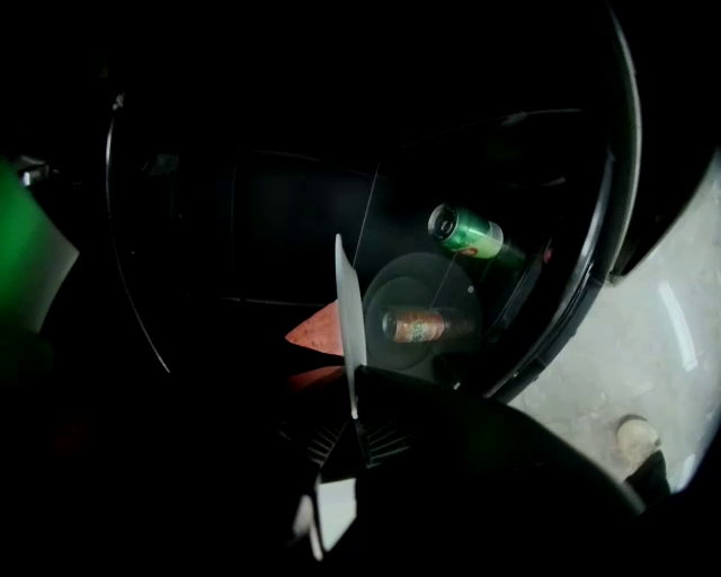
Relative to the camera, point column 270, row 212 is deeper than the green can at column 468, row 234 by 41mm.
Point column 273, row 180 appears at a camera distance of 210mm.
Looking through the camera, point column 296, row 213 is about 247mm away.
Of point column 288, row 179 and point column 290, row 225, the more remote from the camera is point column 290, row 225.
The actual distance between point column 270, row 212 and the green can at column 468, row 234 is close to 287mm.
